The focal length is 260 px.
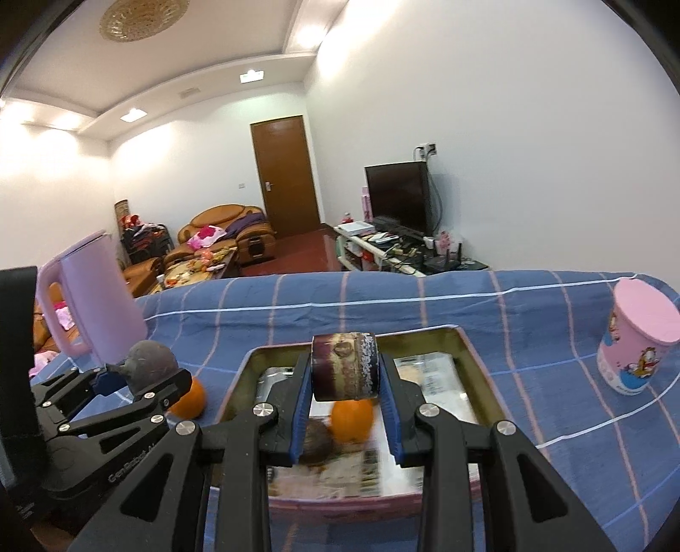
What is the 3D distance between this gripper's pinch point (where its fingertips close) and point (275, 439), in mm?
66

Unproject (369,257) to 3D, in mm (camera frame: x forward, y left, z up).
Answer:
(1960, -202, 260)

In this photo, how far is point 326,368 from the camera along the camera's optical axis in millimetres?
111

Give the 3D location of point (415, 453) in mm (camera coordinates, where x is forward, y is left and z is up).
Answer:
(63, -21, -46)

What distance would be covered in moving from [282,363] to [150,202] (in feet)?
15.178

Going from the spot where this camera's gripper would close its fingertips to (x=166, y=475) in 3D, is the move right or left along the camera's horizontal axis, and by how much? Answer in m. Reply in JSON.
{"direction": "left", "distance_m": 0.051}

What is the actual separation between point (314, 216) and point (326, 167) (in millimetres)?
1061

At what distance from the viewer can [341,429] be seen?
17.4 centimetres

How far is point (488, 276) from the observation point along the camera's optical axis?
0.890 feet

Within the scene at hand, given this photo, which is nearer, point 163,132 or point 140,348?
point 140,348

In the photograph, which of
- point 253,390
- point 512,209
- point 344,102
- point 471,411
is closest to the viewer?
point 471,411

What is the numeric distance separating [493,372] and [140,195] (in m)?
4.899

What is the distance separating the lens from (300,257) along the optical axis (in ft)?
10.762

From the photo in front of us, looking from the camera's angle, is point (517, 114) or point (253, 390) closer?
point (253, 390)

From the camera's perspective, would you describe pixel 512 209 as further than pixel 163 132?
No

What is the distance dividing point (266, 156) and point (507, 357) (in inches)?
175.50

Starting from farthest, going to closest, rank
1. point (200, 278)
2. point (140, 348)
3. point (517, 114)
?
point (200, 278) > point (517, 114) > point (140, 348)

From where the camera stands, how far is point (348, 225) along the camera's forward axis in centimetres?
227.7

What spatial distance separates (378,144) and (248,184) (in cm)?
265.9

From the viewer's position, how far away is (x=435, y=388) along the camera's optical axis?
0.218 meters

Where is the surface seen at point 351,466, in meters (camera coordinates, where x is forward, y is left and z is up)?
(0.163, -0.007, -0.129)

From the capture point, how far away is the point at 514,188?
91.9cm

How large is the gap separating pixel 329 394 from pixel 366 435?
0.298 feet

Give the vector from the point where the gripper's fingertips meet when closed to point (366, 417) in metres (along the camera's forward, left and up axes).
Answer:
(0.047, -0.017, -0.056)

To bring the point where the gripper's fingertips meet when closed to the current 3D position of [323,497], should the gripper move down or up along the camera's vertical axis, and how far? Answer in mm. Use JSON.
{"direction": "down", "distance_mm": 107}

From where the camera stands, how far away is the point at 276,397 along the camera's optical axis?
0.086m

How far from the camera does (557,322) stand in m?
0.218
